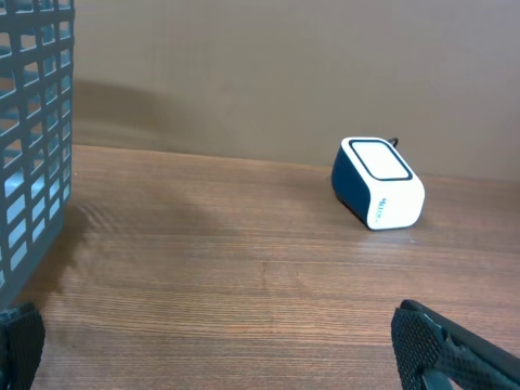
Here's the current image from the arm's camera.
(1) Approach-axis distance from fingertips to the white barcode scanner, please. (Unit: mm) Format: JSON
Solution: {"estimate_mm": 344}
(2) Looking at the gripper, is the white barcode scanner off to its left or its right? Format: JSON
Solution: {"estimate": "right"}
